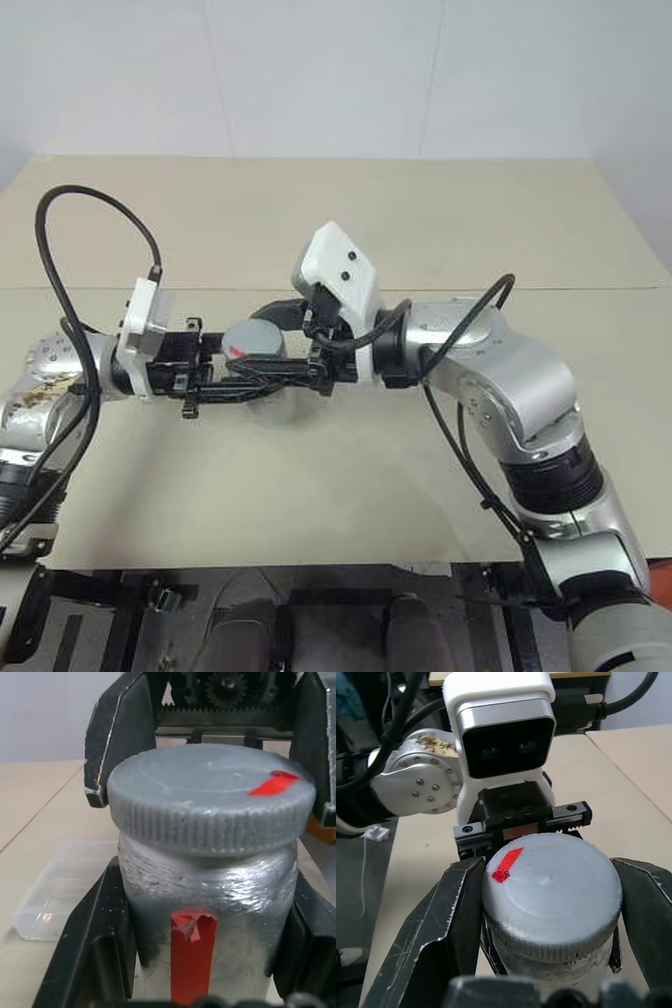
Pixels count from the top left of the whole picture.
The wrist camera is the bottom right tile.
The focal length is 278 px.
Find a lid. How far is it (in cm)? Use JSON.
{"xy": [549, 893], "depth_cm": 8.7}
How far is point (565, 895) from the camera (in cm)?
8.6
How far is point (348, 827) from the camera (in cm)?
23.9
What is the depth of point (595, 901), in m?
0.085
